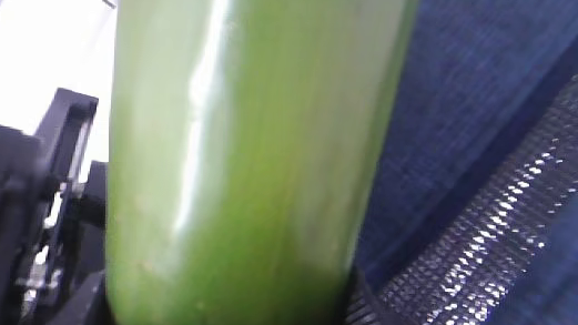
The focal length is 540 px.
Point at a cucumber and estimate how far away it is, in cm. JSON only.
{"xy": [261, 48], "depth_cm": 7.2}
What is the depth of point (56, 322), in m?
0.090
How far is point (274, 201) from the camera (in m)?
0.080
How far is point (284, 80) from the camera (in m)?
0.074
